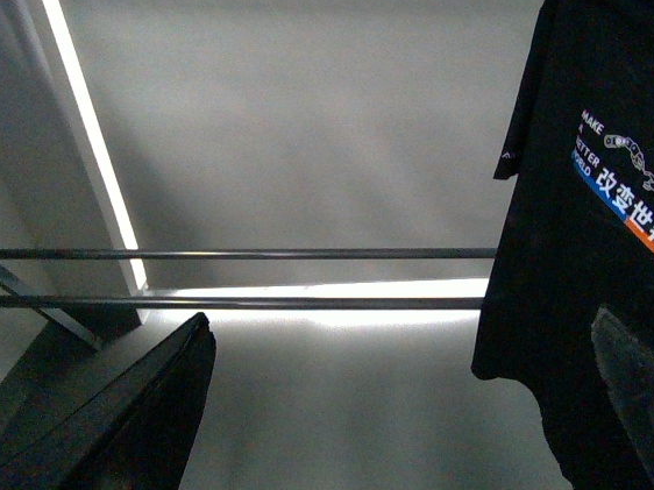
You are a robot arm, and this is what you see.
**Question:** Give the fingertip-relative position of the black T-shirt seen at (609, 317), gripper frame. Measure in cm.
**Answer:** Right: 4.5 cm, up: 0.4 cm, back: 0.4 cm.

